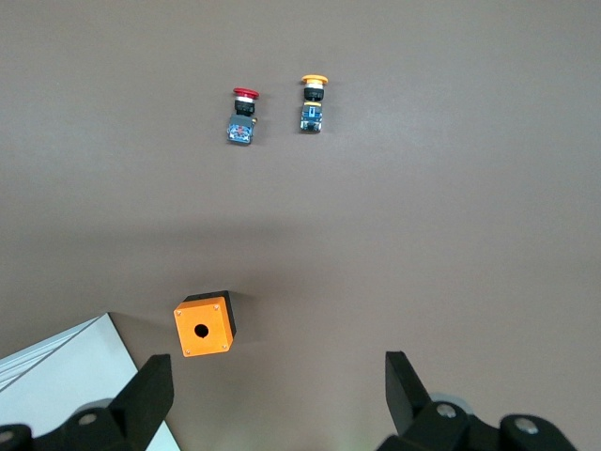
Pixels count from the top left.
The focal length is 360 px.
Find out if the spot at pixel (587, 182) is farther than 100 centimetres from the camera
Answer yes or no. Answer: no
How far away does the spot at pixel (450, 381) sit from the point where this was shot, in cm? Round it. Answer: Maybe 62 centimetres.
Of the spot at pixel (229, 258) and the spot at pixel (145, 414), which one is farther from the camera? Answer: The spot at pixel (229, 258) sits farther back.
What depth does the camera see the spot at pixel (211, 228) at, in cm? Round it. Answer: It's 59 centimetres away.
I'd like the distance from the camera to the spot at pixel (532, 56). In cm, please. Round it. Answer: I'd say 54 centimetres.
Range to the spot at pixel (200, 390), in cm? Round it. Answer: 63 centimetres, roughly.
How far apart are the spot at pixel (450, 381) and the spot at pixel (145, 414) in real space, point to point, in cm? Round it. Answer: About 62 centimetres.
